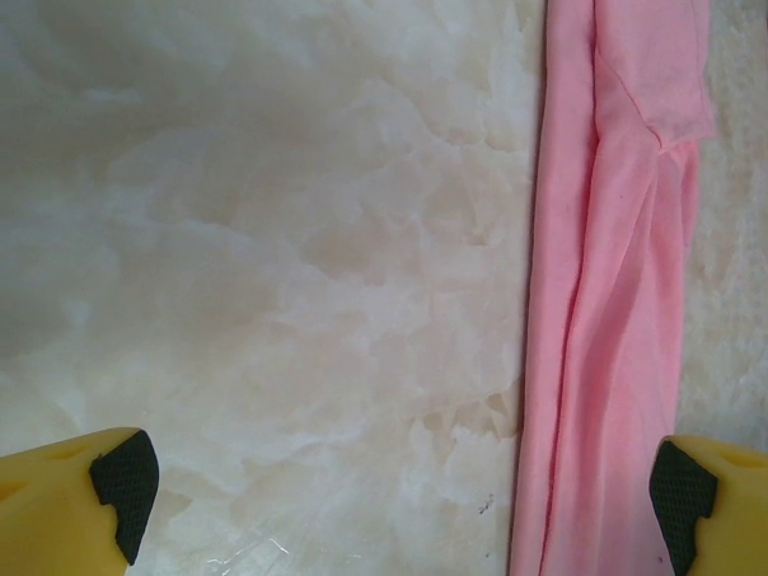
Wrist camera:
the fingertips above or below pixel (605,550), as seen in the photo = Above
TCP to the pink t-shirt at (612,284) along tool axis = 152 millimetres
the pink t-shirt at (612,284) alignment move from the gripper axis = Right by 104 millimetres / down by 41 millimetres
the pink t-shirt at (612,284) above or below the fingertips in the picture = Above
